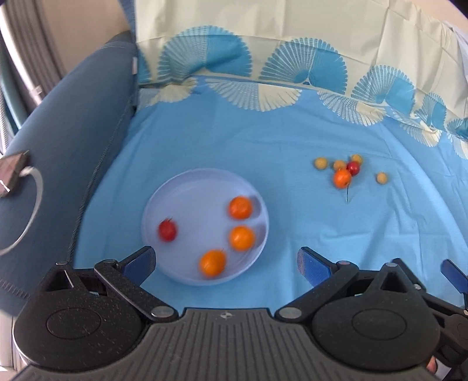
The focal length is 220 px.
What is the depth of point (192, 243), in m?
0.328
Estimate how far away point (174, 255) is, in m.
0.314
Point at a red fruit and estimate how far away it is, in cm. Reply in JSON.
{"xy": [168, 228], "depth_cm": 31.8}
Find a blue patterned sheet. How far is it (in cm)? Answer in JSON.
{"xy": [216, 124], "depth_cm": 47.2}
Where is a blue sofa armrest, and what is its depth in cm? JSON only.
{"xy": [73, 135], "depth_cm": 30.1}
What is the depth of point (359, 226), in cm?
34.6
